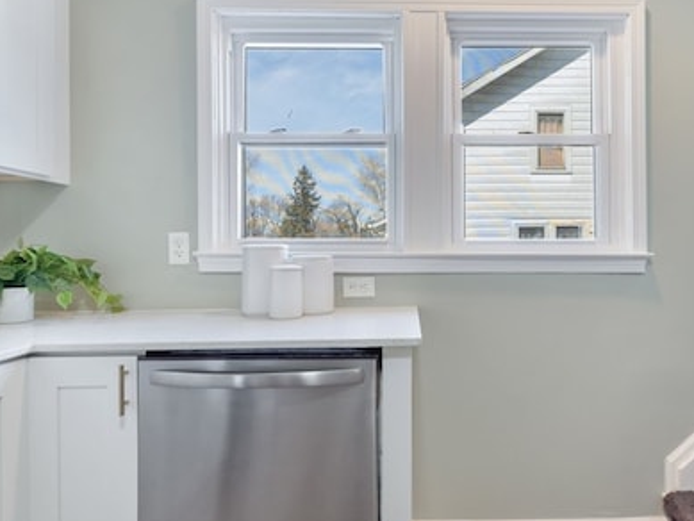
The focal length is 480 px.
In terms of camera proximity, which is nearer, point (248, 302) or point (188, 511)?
point (188, 511)

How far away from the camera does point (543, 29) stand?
1800mm

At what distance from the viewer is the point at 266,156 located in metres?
2.03

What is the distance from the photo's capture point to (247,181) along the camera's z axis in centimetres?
204

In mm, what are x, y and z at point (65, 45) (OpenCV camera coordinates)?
(-1034, -813, 1971)

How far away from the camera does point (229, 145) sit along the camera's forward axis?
6.59 ft

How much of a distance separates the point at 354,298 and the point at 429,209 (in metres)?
0.45

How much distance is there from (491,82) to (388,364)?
124 cm

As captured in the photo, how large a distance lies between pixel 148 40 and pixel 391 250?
1239mm

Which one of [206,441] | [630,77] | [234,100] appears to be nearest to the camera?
[206,441]

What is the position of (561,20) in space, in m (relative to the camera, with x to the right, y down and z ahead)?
(0.84, -0.95, 1.76)

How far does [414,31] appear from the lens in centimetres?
180

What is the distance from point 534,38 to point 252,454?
5.88ft

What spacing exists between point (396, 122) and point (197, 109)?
769mm

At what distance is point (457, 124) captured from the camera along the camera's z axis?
6.16 feet

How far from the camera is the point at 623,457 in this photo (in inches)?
69.7

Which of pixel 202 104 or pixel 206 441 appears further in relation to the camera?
pixel 202 104

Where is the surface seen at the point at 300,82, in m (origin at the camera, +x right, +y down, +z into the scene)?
(-0.18, -0.73, 2.01)

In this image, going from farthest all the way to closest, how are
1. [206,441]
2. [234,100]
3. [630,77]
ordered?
[234,100] > [630,77] > [206,441]

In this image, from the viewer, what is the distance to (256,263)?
1750 millimetres

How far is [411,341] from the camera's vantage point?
1299 millimetres

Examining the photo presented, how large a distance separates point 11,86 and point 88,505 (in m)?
1.32

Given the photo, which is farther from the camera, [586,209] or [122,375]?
[586,209]
